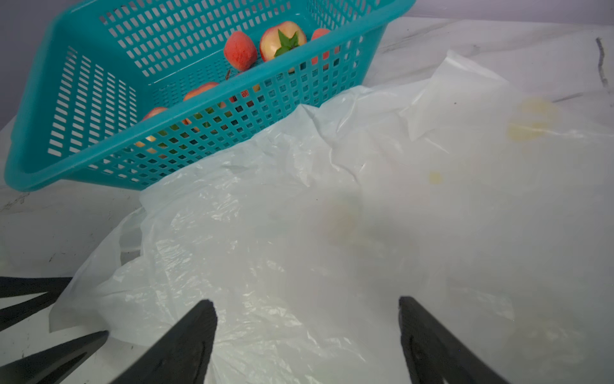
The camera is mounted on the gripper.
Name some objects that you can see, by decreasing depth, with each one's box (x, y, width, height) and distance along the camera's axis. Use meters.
- teal plastic basket: [5, 0, 410, 191], 0.313 m
- peach fruit: [260, 21, 47, 40], 0.263 m
- white plastic bag: [50, 53, 564, 331], 0.193 m

